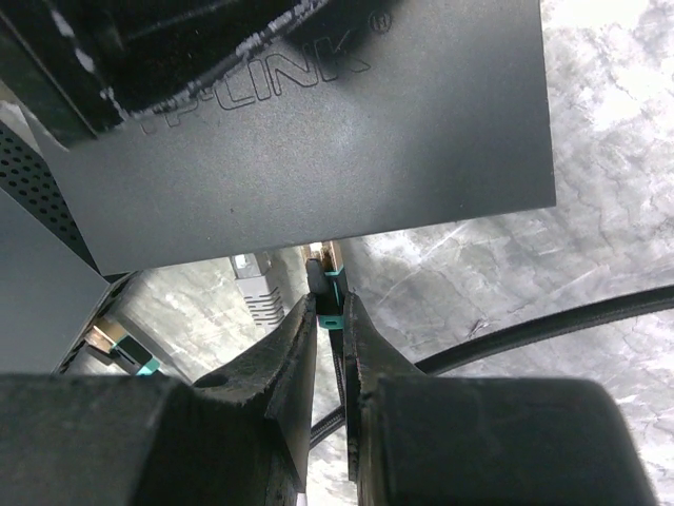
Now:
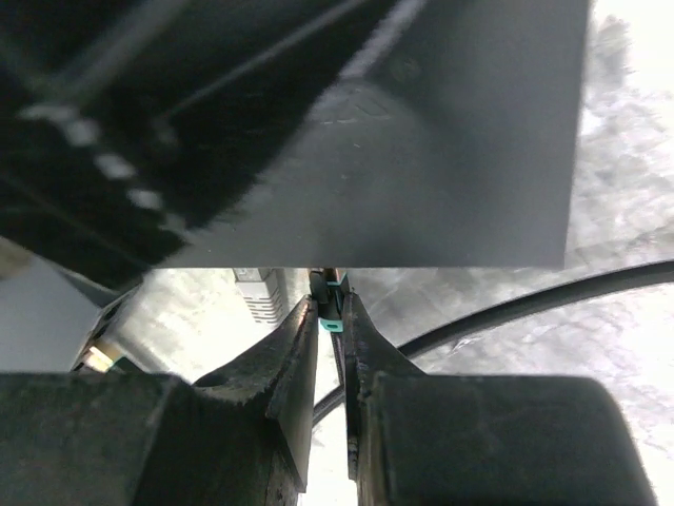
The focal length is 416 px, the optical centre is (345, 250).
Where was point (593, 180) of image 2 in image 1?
[623, 163]
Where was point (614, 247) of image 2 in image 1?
[639, 231]
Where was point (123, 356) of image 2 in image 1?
[127, 336]
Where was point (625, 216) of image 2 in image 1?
[652, 200]
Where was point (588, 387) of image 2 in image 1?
on the gripper
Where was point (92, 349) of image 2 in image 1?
[95, 327]
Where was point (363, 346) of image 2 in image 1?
on the gripper
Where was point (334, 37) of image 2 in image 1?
moved
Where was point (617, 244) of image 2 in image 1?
[642, 227]
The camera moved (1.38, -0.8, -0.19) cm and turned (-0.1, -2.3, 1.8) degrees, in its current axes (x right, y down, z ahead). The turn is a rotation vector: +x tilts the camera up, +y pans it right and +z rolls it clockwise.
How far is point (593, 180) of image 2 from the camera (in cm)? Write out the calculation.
Match in image 1: (623, 163)
Lens distortion: small
Corrected for the turn = (623, 163) rotated by (0.1, 2.3, -1.8) degrees = (645, 151)
Disparity in x = 645 - 593 = 52 px
Pixels from centre = 645 - 345 = 300 px
Depth = (focal length * move right - pixels from centre * move ahead) / disparity = (416 * 1.38 - 300 * (-0.19)) / 52 = (574.08 - (-57)) / 52 = 631.08 / 52 = 12.1 cm
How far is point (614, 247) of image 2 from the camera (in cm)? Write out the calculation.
Match in image 1: (639, 231)
Lens distortion: small
Corrected for the turn = (639, 231) rotated by (0.1, 2.3, -1.8) degrees = (664, 220)
Disparity in x = 664 - 614 = 50 px
Pixels from centre = 664 - 345 = 319 px
Depth = (focal length * move right - pixels from centre * move ahead) / disparity = (416 * 1.38 - 319 * (-0.19)) / 50 = (574.08 - (-60.61)) / 50 = 634.69 / 50 = 12.7 cm
